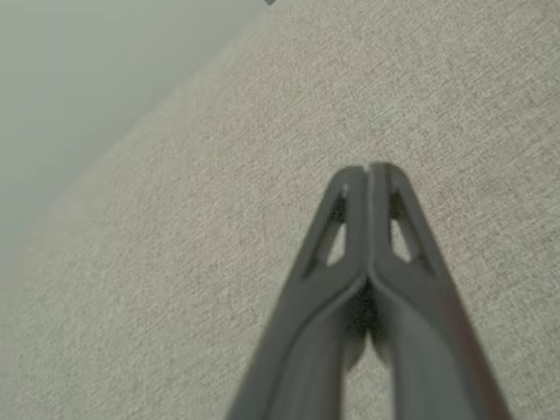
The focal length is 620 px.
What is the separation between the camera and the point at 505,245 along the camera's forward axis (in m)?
0.189

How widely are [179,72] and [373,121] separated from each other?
2.022 feet

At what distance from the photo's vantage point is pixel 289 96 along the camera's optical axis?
1.058 ft

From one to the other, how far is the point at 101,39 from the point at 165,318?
594 mm

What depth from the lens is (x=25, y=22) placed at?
2.557 feet

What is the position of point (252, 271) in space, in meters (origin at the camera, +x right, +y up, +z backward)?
(-0.011, -0.025, -0.269)

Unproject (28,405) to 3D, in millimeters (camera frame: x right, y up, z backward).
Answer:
(-133, -103, -359)

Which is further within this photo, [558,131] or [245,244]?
[245,244]

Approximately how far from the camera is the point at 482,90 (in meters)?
0.225

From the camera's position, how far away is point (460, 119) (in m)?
0.226

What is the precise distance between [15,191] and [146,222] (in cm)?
67.0

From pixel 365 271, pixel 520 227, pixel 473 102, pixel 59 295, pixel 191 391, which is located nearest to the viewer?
pixel 365 271

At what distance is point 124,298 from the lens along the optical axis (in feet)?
1.116

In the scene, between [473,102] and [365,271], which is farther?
[473,102]

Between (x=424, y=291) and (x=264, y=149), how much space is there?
24.0 cm

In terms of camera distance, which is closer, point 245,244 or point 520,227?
point 520,227

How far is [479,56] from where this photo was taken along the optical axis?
0.768ft

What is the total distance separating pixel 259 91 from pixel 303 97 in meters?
0.047

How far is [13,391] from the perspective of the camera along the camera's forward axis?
15.07 inches

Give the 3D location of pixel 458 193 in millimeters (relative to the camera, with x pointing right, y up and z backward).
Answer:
(61, 5, -211)

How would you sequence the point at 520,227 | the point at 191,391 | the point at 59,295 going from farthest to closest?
the point at 59,295
the point at 191,391
the point at 520,227

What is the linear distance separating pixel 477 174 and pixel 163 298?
6.60 inches

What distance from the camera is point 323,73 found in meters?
0.312
